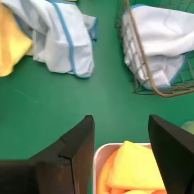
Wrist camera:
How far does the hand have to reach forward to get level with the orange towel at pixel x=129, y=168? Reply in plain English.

Roughly 9.7 centimeters.

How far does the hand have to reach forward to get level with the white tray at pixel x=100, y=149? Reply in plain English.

Roughly 11.8 centimeters.

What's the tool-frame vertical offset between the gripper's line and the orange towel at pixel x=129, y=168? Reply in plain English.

Target offset 12.2 centimeters down.

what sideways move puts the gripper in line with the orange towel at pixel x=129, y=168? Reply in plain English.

It comes to 2.3 centimeters right.

